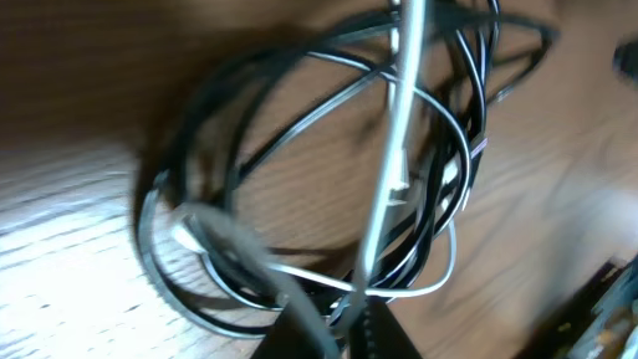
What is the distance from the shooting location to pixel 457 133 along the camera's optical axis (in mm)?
176

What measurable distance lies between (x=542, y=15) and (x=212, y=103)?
0.660 feet

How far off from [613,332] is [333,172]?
2.029 m

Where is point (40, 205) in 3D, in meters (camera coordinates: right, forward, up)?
(-0.071, 0.106, -0.007)

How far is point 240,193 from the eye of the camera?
140 mm

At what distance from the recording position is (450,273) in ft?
0.809

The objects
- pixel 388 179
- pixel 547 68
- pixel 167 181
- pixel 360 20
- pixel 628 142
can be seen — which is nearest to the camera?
pixel 167 181

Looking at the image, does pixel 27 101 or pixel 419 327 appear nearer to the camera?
pixel 27 101

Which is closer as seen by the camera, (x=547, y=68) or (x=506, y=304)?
(x=547, y=68)

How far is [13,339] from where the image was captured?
0.368 feet

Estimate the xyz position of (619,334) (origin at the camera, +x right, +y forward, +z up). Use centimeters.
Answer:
(125.0, 161.2, -64.7)

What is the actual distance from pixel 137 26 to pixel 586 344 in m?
0.505

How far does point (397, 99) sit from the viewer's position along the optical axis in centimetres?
16.7

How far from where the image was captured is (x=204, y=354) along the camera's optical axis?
0.501ft

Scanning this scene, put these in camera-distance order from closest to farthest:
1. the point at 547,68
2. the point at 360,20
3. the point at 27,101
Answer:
the point at 27,101
the point at 360,20
the point at 547,68

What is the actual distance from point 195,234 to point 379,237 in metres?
0.085

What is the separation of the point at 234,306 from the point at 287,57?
9.3 centimetres

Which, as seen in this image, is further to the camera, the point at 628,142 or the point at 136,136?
the point at 628,142

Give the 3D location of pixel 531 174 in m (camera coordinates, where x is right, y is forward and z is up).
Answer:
(0.150, 0.277, 0.003)

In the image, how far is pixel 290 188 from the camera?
15.3 cm

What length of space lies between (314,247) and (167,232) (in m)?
0.062

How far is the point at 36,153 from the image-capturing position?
0.334ft

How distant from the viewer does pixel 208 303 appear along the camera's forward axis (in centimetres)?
14.7
